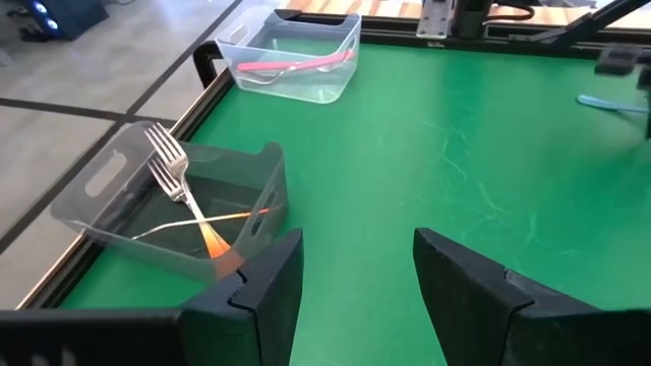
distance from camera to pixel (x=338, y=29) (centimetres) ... 55.2
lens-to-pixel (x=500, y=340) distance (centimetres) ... 6.2
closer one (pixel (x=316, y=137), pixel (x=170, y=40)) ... pixel (x=316, y=137)
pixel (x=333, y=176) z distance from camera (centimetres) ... 40.6
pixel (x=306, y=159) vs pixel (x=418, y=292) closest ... pixel (x=418, y=292)
